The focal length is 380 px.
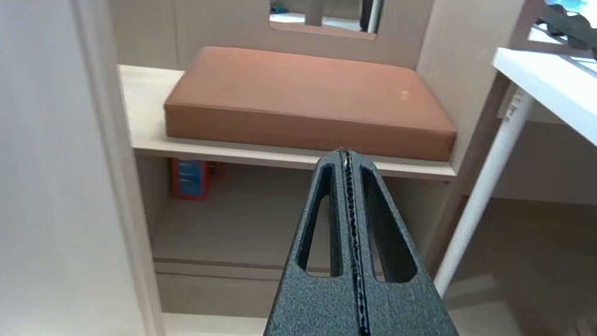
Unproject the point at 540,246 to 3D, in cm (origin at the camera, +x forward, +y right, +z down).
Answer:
(131.2, 86.3, 27.8)

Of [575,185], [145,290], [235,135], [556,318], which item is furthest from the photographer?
[575,185]

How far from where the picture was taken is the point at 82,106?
20.70 inches

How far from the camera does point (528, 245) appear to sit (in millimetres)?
1309

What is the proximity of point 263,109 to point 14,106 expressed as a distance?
45.5 centimetres

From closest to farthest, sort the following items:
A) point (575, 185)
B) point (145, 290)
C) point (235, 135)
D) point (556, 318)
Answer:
point (145, 290), point (235, 135), point (556, 318), point (575, 185)

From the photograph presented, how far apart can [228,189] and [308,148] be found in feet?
1.585

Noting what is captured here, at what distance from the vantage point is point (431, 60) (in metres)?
1.112

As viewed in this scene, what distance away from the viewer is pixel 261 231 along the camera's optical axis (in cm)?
116.6

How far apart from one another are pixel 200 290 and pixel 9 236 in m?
0.470

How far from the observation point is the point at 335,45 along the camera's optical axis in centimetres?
120.7

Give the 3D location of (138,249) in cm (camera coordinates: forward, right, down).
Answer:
(67.6, -28.5, 14.5)

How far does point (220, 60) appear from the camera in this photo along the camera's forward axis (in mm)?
1090

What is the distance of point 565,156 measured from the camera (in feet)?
4.741

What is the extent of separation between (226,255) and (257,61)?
1.872 ft

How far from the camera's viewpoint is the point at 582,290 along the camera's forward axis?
1.167 meters

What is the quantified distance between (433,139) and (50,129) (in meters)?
0.760

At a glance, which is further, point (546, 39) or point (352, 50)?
point (352, 50)

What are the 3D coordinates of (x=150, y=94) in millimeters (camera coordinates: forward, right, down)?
(1089, -418, -208)

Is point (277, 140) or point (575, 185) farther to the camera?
point (575, 185)

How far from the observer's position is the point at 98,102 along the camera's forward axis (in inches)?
20.64

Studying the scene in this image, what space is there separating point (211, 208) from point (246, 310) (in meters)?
0.363

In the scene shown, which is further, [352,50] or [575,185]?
[575,185]
